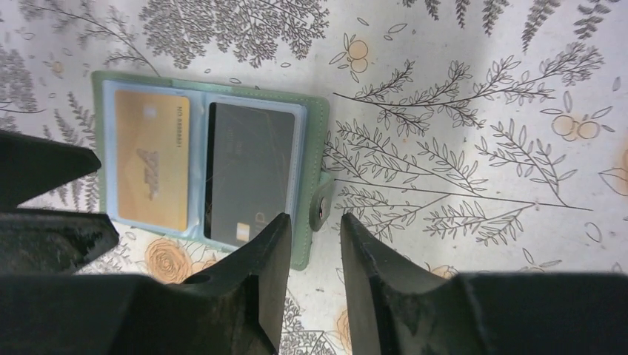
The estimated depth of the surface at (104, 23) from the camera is 20.6 cm.
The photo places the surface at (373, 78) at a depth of 16.8 cm.
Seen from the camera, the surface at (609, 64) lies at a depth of 14.0 cm.
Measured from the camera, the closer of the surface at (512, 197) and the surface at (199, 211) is the surface at (512, 197).
